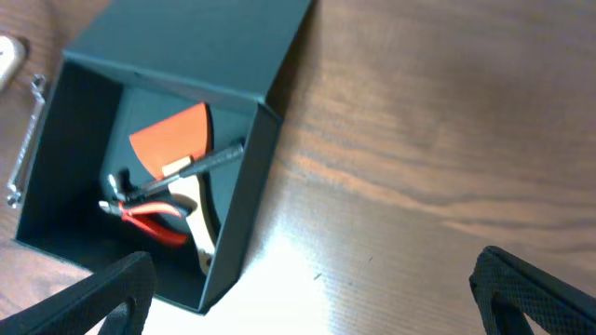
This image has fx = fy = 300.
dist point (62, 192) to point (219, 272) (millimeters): 195
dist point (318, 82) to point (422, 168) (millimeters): 139
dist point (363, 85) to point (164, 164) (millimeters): 231
